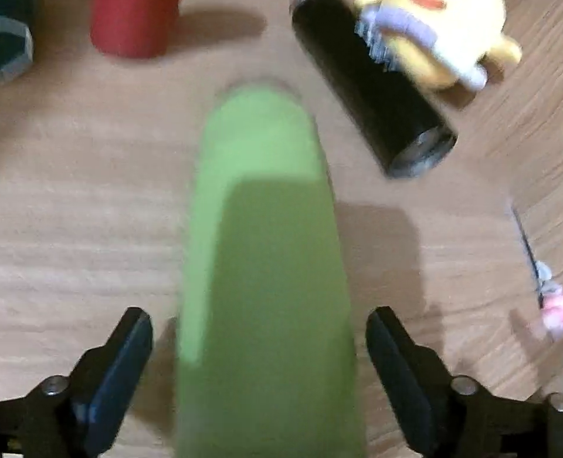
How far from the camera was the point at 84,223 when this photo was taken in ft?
0.50

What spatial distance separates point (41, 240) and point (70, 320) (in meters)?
0.04

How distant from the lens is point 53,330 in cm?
12.2

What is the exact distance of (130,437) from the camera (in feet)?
0.38

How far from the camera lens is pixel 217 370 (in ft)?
0.30

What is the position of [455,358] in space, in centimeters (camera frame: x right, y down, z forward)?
(11.7, 8.6, 21.0)

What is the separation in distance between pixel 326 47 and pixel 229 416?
29.2cm

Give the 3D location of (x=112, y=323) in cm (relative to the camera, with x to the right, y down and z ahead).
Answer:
(-7.0, 4.0, 13.6)

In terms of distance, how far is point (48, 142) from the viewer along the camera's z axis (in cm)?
16.1

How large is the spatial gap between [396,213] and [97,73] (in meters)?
0.23

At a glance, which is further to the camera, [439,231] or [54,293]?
[439,231]

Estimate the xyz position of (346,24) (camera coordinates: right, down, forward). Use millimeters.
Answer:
(59, -176, 273)

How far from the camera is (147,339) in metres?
0.10

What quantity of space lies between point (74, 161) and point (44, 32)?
137 mm

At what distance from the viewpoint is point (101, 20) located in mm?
189

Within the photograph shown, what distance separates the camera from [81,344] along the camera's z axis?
125 mm

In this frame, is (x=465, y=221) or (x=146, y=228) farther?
(x=465, y=221)

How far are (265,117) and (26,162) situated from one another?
12.6cm

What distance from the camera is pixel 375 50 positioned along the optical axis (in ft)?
0.85

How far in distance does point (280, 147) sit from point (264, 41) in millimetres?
222

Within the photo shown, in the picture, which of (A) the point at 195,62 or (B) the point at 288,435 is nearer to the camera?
(B) the point at 288,435

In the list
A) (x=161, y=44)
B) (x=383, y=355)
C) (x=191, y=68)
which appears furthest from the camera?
(x=191, y=68)

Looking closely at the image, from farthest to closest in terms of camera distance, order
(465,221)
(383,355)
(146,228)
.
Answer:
(465,221) → (146,228) → (383,355)
